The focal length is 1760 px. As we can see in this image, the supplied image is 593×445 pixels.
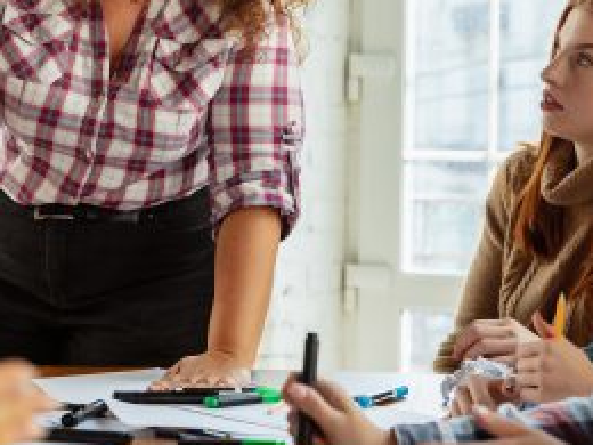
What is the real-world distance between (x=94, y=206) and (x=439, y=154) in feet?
6.83

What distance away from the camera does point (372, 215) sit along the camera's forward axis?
14.8 ft

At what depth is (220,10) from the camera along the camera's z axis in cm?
257

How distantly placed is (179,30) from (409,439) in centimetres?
104

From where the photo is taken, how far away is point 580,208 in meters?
2.65

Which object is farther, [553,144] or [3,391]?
[553,144]

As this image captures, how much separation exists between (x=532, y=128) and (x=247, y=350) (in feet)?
7.21

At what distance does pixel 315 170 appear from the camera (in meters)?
4.32

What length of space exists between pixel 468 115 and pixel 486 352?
2.32m

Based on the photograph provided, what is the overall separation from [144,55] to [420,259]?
2100 millimetres

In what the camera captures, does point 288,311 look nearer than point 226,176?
No

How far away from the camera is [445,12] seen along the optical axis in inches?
176

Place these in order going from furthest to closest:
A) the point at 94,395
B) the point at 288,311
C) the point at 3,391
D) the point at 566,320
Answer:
the point at 288,311, the point at 566,320, the point at 94,395, the point at 3,391

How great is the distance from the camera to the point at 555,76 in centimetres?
261

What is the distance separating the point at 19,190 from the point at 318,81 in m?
1.84

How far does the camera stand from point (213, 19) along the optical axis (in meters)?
2.56

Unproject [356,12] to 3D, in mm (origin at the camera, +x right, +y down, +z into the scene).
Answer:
(153, -531, 4456)

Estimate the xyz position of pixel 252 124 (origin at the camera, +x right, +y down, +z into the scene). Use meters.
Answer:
(-0.06, -0.14, 2.52)

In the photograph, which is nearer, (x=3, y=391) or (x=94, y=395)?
(x=3, y=391)

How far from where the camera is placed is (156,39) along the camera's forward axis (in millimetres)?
2542

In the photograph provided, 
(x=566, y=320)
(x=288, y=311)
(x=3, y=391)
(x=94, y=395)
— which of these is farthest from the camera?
(x=288, y=311)

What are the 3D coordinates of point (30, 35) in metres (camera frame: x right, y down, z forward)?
(-0.39, -0.27, 2.55)

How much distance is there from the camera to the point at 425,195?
14.8 feet
